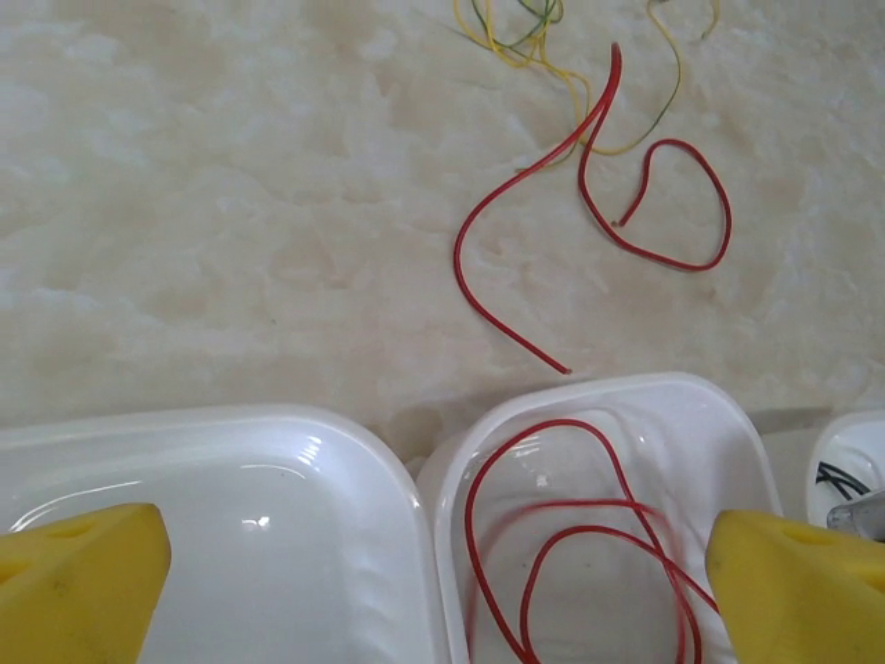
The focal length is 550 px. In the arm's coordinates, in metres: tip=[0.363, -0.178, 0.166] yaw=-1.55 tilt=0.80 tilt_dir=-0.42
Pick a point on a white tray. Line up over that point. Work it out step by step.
White tray: pixel (306, 559)
Spot straight below the gripper: (295, 499)
Gap right in the image: about 0.006 m
Gap up in the image: about -0.024 m
Image right, in the arm's axes = (cos(yaw), sin(yaw)) = (cos(-1.55), sin(-1.55)) = (0.021, -1.000)
Image up, in the arm's axes = (-sin(yaw), cos(yaw)) = (1.000, 0.021)
Move = gap right * image right + gap up * image up = 0.006 * (0.021, -1.000) + (-0.024) * (1.000, 0.021) = (-0.024, -0.007) m
Goal = tip + move = (0.363, -0.178) + (-0.024, -0.007) = (0.339, -0.185) m
Distance to move = sqrt((-0.024)^2 + (-0.007)^2) = 0.025 m
Lined up before moving (within 0.02 m)? 0.025 >= 0.02, so no
